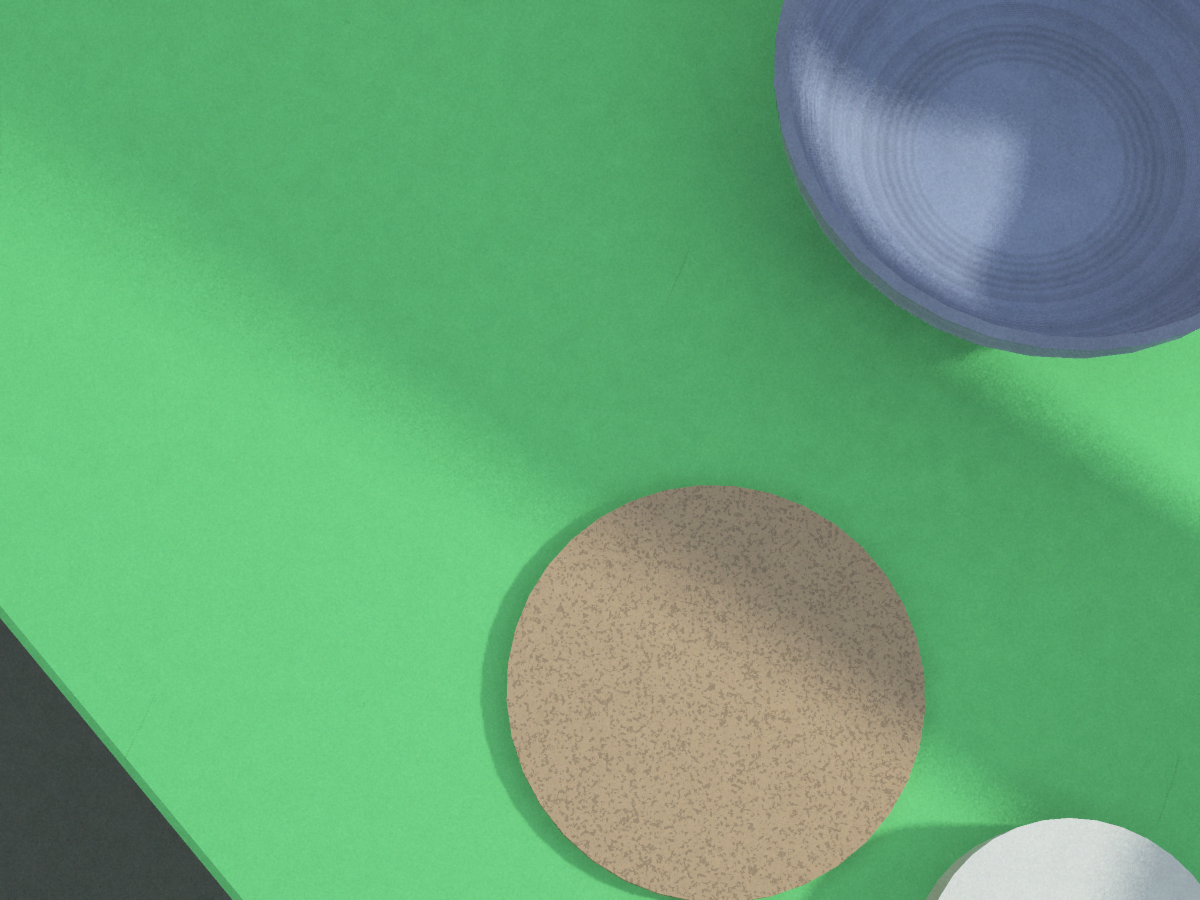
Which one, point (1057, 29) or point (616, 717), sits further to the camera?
point (1057, 29)

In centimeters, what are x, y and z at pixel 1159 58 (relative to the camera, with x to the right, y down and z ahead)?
(14.3, -10.0, 50.0)

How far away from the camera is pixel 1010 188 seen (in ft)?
1.627

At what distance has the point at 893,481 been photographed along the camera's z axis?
1.569 ft

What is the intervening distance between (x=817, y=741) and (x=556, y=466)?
9.1 centimetres

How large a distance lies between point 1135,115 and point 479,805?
24.0 cm

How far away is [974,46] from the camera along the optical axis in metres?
0.506

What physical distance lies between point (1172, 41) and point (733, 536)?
0.560 feet

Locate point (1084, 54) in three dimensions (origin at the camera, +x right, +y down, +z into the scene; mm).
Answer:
(125, -102, 506)

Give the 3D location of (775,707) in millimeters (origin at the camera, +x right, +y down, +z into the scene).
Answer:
(41, 60, 459)

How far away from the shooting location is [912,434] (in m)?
0.482

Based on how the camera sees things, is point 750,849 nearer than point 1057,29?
Yes

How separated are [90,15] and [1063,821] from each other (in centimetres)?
31.5

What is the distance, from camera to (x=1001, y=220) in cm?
49.3

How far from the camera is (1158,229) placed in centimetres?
49.0

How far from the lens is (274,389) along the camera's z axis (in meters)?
0.482

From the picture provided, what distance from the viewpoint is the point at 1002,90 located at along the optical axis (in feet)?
1.651

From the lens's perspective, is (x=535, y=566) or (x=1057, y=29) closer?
(x=535, y=566)

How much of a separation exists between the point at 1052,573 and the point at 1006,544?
13 millimetres

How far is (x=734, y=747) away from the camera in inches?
17.94

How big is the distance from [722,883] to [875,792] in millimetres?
41
